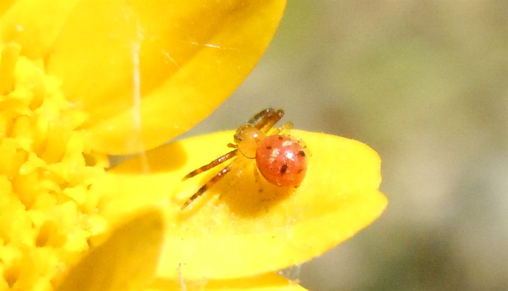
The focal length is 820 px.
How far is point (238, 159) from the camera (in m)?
0.047
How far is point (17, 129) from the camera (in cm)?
4.2
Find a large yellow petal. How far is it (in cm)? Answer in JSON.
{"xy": [248, 205], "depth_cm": 4.5}
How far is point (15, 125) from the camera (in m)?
0.042
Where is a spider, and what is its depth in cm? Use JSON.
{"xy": [265, 151], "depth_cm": 4.5}
